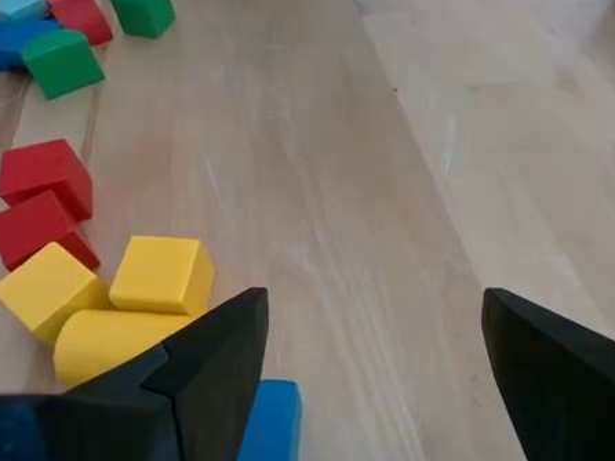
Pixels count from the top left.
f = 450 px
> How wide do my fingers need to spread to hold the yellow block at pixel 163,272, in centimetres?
3.8cm
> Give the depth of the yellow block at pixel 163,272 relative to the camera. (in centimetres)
17.8cm
